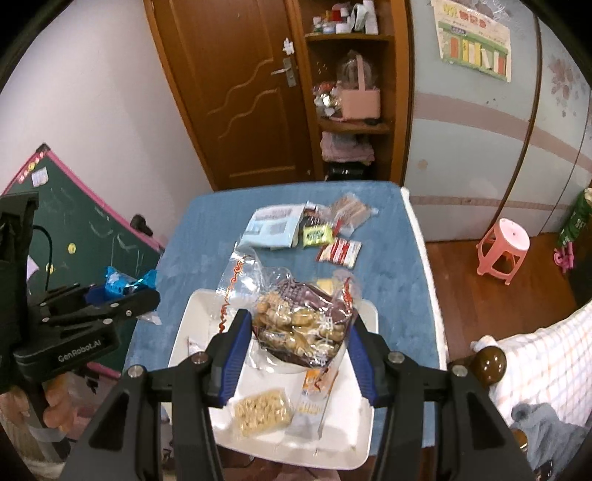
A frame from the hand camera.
> Estimate the distance between the camera and the orange-white stick pack at column 313, row 399. Report lengths in inches.
11.5
> Guess how far point column 377, row 90 is from the lens. Report lengths in inches.
28.4
> Determine whether point column 321, row 399 is positioned at a distance of less than 20 in from the camera. (Y/N)
Y
> Range to point column 342, row 303? Report lengths in inches.
4.1
> Okay, point column 352, row 446 versus point column 338, row 185: which one's closer to the camera?
point column 352, row 446
